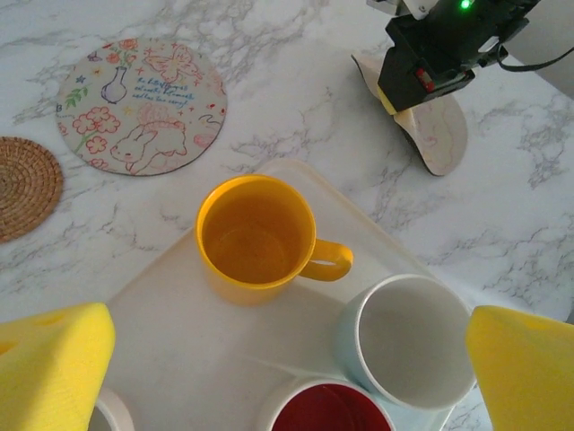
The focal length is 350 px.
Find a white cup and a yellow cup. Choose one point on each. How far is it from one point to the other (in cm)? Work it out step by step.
White cup: pixel (399, 341), depth: about 29.8 cm
Yellow cup: pixel (256, 231), depth: about 32.5 cm
Difference across the image: about 15.5 cm
Depth difference = 32.5 - 29.8 = 2.7 cm
Distance = sqrt(difference across the image^2 + depth difference^2) = sqrt(15.5^2 + 2.7^2) = 15.7 cm
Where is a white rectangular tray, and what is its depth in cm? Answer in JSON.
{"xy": [198, 361], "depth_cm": 28.6}
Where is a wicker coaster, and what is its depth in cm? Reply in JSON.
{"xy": [30, 172], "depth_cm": 32.2}
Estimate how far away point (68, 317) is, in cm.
8.2
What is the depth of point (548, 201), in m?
0.410
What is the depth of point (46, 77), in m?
0.371
